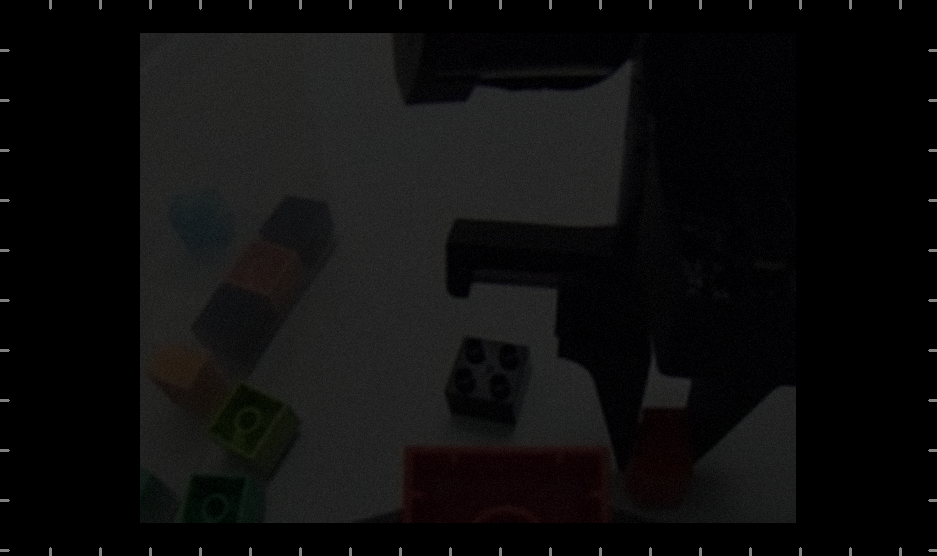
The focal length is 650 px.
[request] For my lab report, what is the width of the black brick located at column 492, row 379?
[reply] 33 mm
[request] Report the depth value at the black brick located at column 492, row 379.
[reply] 282 mm
